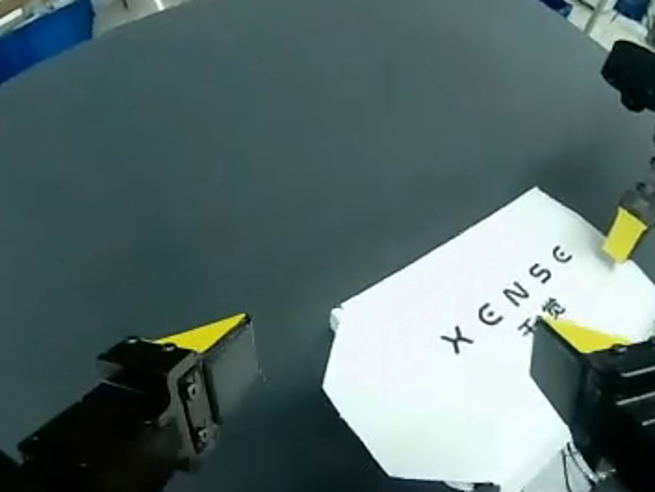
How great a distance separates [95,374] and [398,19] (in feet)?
1.834

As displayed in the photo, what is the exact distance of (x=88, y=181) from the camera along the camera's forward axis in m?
0.328

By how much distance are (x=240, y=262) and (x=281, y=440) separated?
0.443 feet

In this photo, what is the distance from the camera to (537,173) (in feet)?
1.163

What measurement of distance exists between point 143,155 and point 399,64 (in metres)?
0.312

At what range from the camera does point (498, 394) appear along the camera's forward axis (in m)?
0.208

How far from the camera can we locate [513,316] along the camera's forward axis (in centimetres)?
23.5

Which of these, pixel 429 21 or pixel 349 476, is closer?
pixel 349 476

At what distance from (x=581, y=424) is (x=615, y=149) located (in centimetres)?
45.9

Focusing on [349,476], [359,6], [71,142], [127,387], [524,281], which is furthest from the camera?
[359,6]

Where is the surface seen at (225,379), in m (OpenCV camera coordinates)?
(-0.028, 0.036, 0.099)

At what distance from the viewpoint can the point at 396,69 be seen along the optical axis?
42.4cm

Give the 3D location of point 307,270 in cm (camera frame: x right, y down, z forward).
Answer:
(-1.6, 1.8, 29.7)

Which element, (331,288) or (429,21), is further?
(429,21)

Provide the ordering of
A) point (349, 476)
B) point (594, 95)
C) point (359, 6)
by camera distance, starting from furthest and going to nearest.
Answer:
point (359, 6) > point (594, 95) > point (349, 476)

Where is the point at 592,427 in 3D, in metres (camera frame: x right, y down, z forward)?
(0.056, 0.044, 0.066)

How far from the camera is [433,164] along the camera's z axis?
0.353 m

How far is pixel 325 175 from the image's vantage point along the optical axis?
341 mm

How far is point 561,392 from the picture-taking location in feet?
0.285

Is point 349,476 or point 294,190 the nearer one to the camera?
point 349,476

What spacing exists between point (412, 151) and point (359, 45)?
0.188 metres

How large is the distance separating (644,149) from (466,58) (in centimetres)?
28.3

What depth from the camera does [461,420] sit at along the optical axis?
20.1 cm
